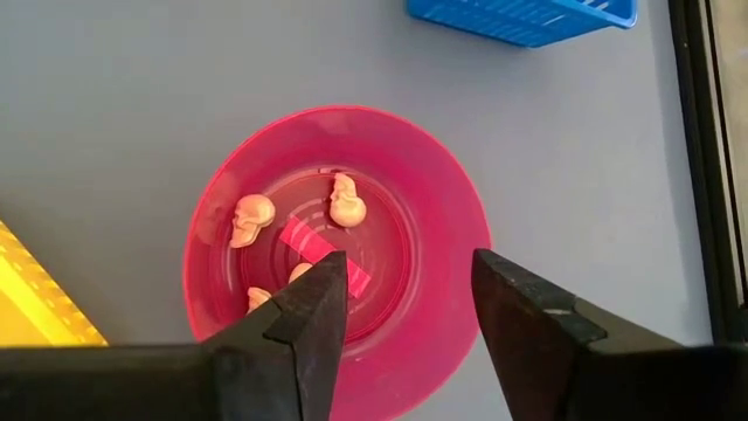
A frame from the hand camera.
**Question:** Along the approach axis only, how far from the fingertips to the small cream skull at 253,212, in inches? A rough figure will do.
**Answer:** 2 in

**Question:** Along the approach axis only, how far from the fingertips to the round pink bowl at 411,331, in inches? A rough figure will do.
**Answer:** 2 in

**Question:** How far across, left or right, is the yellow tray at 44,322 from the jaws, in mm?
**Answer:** left 94 mm

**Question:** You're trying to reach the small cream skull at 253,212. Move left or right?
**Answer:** left

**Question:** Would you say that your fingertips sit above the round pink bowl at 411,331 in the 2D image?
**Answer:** yes

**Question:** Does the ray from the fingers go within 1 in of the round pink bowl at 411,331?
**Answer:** no

